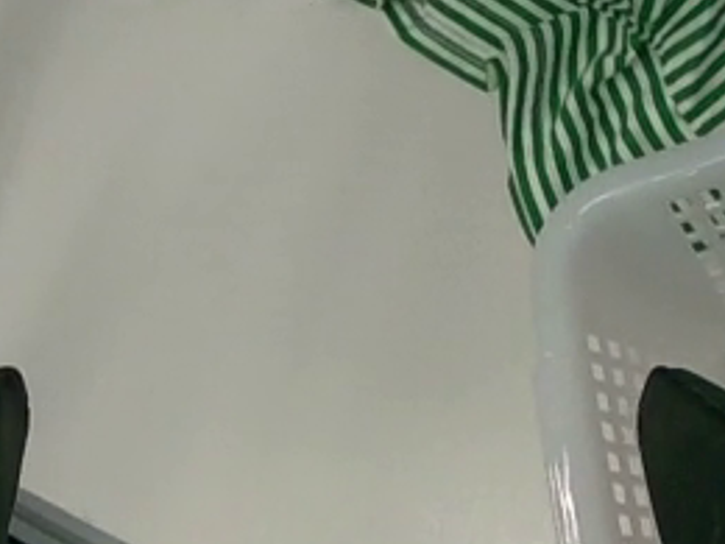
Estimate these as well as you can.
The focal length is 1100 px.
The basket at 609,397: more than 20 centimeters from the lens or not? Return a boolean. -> true
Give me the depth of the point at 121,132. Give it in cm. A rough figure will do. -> 65
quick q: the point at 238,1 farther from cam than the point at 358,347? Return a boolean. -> true
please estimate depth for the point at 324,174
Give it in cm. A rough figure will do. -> 57
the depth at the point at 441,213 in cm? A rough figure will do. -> 53
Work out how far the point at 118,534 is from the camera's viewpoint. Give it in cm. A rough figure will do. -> 57
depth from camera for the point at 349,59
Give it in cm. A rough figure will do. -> 58
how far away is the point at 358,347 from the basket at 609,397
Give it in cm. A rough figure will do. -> 18
